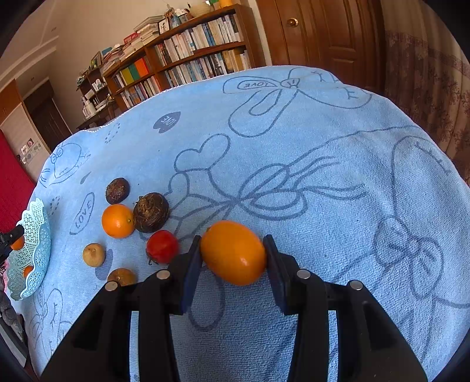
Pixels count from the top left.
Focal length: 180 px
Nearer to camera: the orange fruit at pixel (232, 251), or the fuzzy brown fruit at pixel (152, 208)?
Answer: orange fruit
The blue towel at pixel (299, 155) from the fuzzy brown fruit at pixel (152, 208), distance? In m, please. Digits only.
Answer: 0.155
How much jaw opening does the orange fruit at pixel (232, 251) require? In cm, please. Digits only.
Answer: 4.2
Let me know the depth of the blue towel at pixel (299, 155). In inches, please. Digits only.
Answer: 7.0
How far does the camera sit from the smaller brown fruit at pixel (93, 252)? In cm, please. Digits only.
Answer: 14.1
